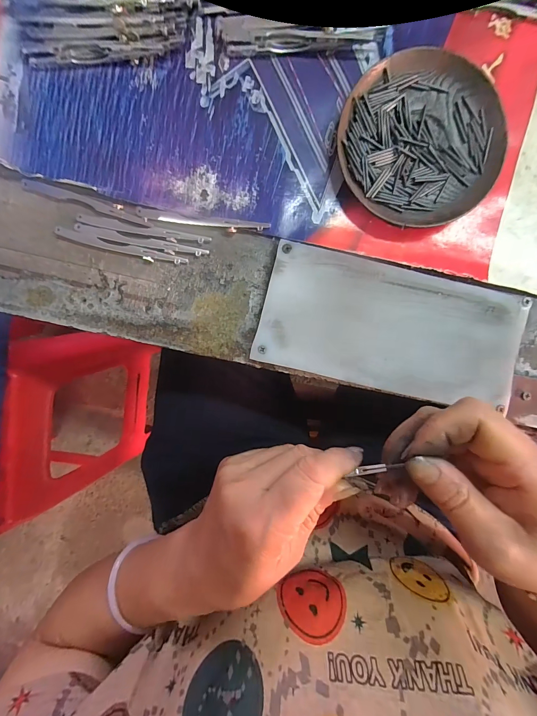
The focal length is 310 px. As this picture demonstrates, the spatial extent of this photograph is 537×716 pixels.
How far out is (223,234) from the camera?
24.2 centimetres

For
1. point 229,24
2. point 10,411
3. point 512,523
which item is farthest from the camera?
point 10,411

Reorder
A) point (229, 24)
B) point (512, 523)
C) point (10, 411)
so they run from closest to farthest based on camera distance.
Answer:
point (512, 523)
point (229, 24)
point (10, 411)

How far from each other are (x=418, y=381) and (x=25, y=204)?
33.4 cm

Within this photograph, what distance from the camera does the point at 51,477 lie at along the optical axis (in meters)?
0.521

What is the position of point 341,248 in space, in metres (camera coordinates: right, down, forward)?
(0.056, -0.084, 0.238)

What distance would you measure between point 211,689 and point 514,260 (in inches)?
13.64

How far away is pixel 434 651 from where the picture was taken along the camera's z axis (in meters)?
0.189

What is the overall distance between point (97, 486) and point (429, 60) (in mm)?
1154

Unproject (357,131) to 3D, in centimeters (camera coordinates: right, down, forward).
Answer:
(6.3, -16.2, 22.3)

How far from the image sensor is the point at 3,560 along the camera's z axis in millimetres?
1006

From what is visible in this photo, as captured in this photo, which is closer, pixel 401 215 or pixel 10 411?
pixel 401 215

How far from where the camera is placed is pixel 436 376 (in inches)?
9.51

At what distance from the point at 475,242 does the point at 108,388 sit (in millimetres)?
951

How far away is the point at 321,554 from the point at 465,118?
0.364 metres

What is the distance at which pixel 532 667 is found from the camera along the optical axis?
0.210 m

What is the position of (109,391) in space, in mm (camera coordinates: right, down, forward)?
(-474, 100, 927)

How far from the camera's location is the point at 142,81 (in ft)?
0.766

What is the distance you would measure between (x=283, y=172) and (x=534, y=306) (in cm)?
21.7

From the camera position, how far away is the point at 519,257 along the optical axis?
238 mm

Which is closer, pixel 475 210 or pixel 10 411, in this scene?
pixel 475 210

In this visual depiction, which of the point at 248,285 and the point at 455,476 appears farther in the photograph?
the point at 248,285

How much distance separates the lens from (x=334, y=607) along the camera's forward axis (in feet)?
0.689
